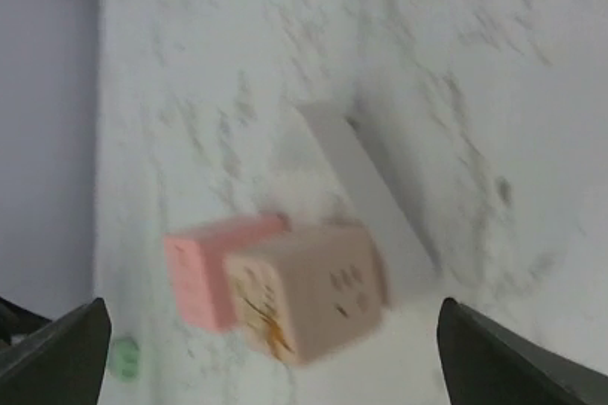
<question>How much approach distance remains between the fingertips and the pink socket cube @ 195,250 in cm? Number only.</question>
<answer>12.9</answer>
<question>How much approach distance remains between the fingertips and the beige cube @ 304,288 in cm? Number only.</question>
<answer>7.7</answer>
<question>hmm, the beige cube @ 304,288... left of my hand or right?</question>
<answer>right</answer>
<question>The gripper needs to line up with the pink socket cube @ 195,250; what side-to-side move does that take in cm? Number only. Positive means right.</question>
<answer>-4.6</answer>
